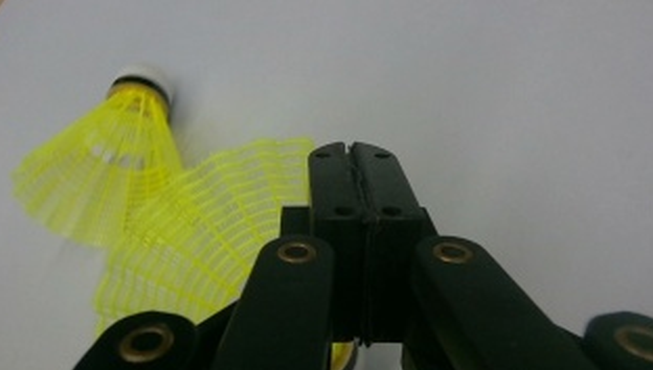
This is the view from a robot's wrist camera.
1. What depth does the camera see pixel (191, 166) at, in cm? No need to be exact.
20
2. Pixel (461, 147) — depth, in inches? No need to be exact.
7
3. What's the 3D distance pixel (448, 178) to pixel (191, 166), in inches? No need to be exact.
4
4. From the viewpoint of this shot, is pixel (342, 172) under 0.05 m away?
No.
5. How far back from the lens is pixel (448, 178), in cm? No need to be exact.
16
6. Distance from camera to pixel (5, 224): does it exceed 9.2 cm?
Yes.
